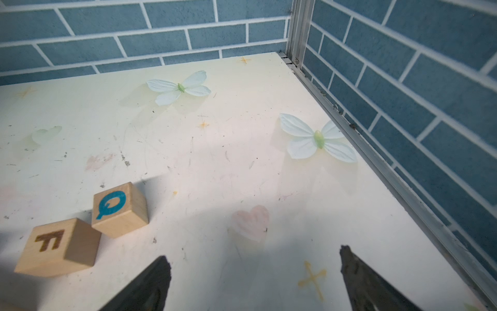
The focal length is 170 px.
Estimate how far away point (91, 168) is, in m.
0.204
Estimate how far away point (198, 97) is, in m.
0.291
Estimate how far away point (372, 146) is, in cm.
29.8
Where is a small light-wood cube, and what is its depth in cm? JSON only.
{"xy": [61, 247], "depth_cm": 12.5}
